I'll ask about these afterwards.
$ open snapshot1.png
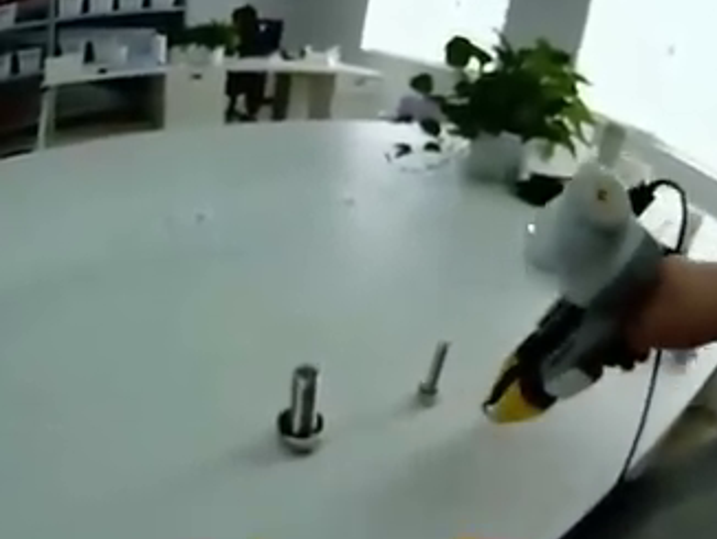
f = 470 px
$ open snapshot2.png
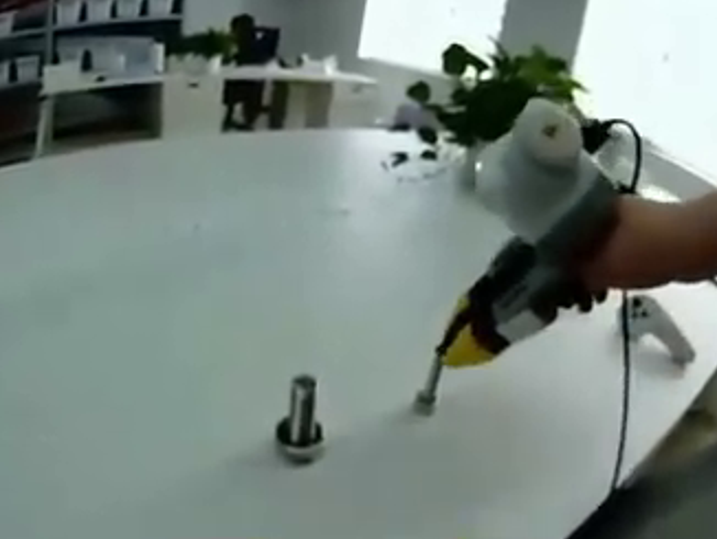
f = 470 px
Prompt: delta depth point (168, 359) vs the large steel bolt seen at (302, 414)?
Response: About 92 mm.

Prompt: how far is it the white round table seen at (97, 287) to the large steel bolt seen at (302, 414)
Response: About 333 mm apart.

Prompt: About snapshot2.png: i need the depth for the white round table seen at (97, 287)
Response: 489 mm from the camera.

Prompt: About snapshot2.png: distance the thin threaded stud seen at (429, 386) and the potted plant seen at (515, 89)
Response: Close to 818 mm.

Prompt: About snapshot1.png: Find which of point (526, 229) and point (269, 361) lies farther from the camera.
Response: That would be point (526, 229).

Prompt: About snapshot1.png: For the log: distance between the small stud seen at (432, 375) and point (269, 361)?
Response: About 145 mm apart.

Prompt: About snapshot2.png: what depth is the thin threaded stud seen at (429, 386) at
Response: About 387 mm from the camera.

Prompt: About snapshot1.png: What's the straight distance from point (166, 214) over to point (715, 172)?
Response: That's roughly 2677 mm.

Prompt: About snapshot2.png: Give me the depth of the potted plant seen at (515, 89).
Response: Approximately 956 mm.

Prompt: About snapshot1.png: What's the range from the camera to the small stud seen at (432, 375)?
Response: Maybe 388 mm.

